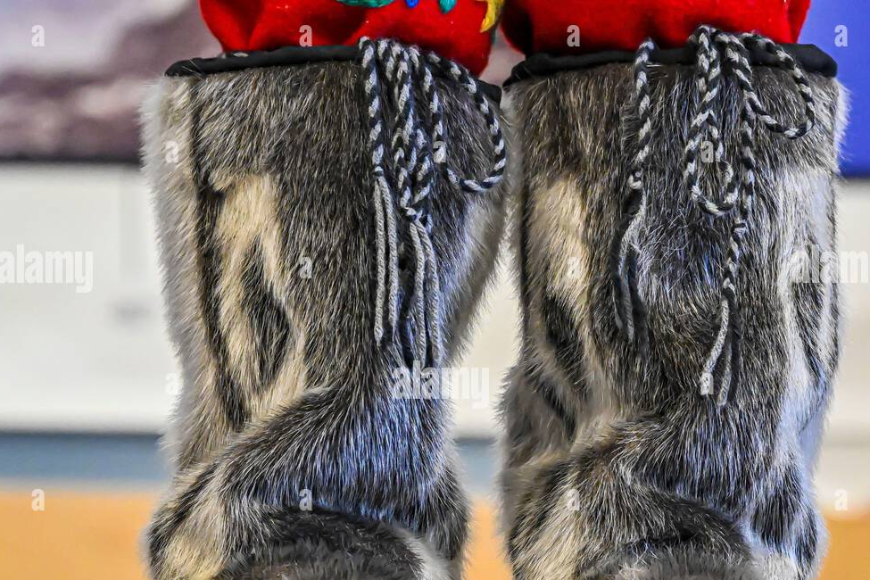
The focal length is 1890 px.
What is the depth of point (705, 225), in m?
0.95
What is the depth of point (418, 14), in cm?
94.5
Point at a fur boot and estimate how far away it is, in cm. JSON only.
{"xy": [674, 353], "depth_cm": 94.4}
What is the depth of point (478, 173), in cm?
95.9
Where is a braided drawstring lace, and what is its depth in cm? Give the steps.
Location: (723, 180)
Endpoints: (702, 393), (730, 34)
Apparent size = √((730 − 702)² + (393 − 34)²) = 360 px
Real size ≈ 17.9 cm
Distance from the camera = focal length × real size ÷ apparent size = 1890 × 17.9 ÷ 360 = 94.0 cm
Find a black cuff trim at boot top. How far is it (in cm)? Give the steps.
Location: (289, 58)
Endpoints: (175, 62), (500, 88)
Apparent size = √((500 − 175)² + (88 − 62)²) = 326 px
Real size ≈ 16.2 cm
Distance from the camera = focal length × real size ÷ apparent size = 1890 × 16.2 ÷ 326 = 93.9 cm
